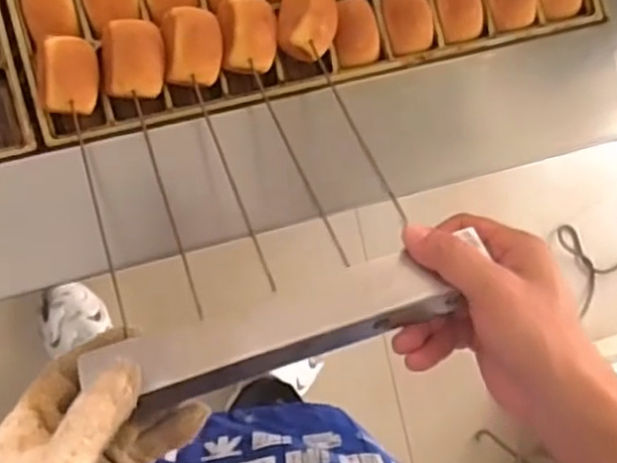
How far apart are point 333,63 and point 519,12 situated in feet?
0.575

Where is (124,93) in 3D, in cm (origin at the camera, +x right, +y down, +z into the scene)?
(-14.2, -10.6, 54.9)

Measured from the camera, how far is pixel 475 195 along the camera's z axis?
146.9cm

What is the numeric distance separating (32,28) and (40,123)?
0.074m

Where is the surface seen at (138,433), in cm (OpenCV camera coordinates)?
(-10.4, 12.4, 43.5)

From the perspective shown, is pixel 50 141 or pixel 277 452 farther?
pixel 277 452

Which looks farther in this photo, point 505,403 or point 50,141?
point 50,141

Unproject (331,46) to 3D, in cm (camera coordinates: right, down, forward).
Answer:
(1.9, -15.5, 60.8)

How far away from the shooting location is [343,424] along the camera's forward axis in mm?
830

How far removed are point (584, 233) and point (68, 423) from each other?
138.2 cm

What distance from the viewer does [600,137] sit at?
664 millimetres

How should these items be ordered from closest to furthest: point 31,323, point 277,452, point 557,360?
1. point 557,360
2. point 277,452
3. point 31,323

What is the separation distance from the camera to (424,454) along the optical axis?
1490 mm

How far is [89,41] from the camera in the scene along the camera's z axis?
1.858 feet

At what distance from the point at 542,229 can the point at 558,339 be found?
3.945 ft

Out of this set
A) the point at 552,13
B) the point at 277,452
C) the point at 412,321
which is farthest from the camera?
the point at 277,452

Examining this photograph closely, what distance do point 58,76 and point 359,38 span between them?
0.249 meters

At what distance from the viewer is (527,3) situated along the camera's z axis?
2.123 feet

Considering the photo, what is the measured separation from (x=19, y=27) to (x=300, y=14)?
22.1 centimetres

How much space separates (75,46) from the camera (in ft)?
1.755

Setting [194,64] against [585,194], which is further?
[585,194]

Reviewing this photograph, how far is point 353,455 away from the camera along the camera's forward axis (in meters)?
0.728

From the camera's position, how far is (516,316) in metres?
0.402
